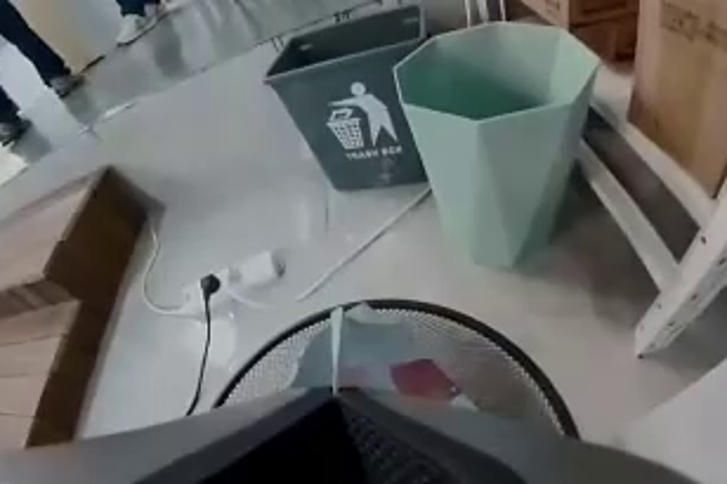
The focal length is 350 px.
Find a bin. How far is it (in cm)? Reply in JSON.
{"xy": [331, 76], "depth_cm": 52.8}
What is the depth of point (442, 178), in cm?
42.2
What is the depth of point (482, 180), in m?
0.362
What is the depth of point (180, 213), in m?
0.929
